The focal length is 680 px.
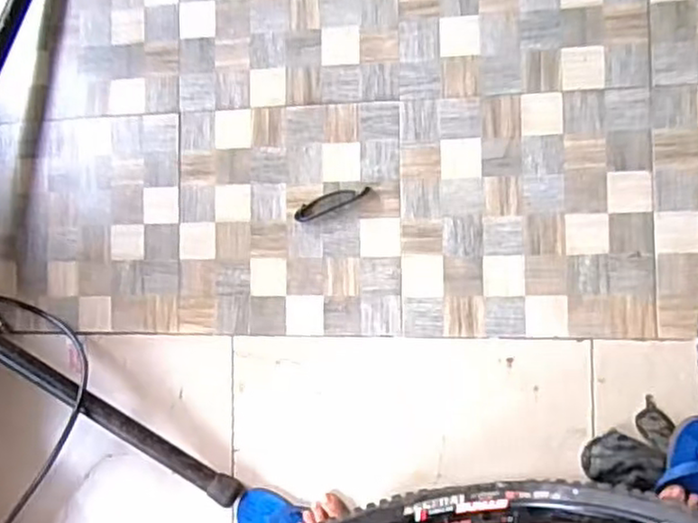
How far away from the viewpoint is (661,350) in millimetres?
1063

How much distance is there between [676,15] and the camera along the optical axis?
1073 millimetres

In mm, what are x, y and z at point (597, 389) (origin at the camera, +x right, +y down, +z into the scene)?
(395, 203, 1084)

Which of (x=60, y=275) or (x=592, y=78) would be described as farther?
(x=60, y=275)

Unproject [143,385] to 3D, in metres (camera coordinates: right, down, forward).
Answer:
(-0.370, 0.223, 1.222)

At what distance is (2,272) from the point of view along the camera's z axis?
4.170ft

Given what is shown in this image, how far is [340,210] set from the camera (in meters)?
1.16

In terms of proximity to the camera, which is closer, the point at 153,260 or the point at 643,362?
the point at 643,362

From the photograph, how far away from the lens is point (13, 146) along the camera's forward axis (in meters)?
1.27

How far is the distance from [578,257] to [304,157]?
1.588 ft

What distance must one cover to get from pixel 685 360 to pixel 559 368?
0.611 ft

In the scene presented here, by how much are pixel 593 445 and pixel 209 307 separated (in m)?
0.68

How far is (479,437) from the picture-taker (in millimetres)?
1109

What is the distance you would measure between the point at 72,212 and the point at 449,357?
729mm

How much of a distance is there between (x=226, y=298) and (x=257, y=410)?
20.3 centimetres

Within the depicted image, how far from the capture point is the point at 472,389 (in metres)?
1.11

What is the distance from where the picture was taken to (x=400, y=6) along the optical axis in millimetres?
1148

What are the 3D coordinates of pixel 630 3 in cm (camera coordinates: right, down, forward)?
(45.0, -41.2, 108.2)

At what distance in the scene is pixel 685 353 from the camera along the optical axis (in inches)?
41.24

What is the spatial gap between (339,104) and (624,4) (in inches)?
19.02
